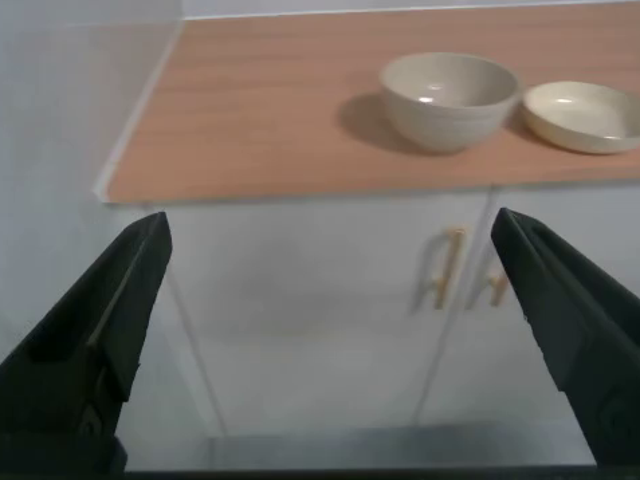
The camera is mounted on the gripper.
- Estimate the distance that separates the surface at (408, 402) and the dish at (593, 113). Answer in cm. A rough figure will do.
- 49 centimeters.
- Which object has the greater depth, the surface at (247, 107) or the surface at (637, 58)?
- The surface at (637, 58).
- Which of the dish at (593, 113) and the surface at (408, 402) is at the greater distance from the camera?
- The surface at (408, 402).
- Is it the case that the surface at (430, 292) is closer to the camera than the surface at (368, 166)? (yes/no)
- No.
